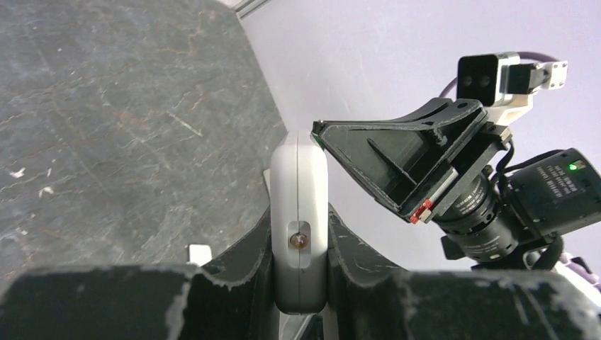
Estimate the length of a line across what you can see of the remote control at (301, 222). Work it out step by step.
Real size ≈ 1.7 cm
Opposite edges: (271, 223), (327, 222)
Apparent size = √((327 − 271)² + (223 − 222)²) = 56 px
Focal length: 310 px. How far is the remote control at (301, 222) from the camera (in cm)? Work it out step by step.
Depth = focal length × real size / apparent size = 310 × 1.7 / 56 = 9.4 cm
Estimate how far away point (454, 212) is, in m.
0.24
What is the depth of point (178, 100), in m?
0.47
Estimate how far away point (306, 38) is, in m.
0.80
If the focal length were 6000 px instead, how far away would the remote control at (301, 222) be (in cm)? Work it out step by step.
Depth = focal length × real size / apparent size = 6000 × 1.7 / 56 = 182.1 cm
